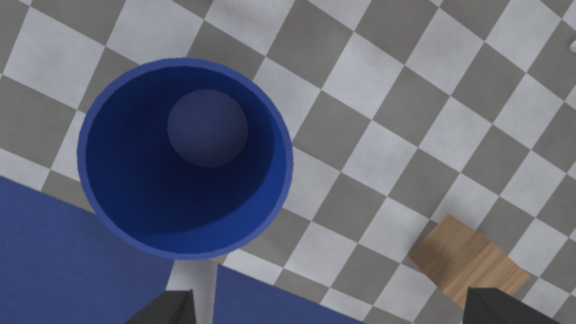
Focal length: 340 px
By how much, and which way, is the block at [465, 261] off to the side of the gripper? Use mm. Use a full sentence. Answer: The left/right gap between the gripper fingers and the block at [465, 261] measures 111 mm right.
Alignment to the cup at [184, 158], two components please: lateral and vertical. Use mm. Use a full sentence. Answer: Before approaching the cup at [184, 158], the arm must first move 82 mm left and 1 mm up.
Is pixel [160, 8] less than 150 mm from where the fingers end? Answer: no
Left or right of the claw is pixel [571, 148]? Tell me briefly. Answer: Pixel [571, 148] lies to the gripper's right.
